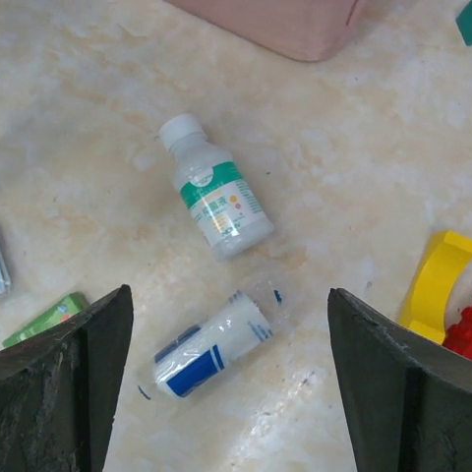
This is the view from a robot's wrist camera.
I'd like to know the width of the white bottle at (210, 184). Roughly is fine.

approximately 4 centimeters

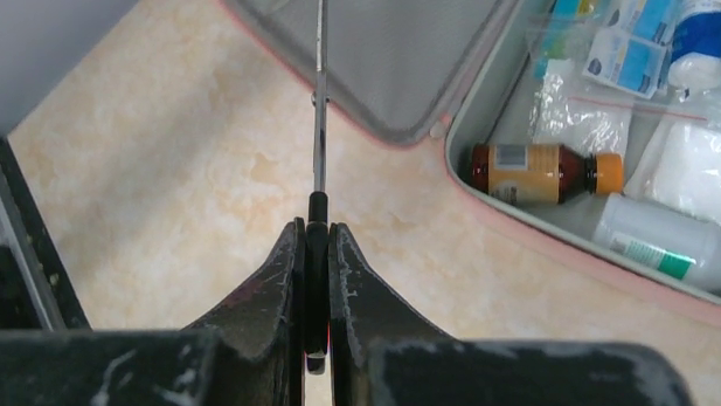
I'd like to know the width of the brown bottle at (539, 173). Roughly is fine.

approximately 4 centimeters

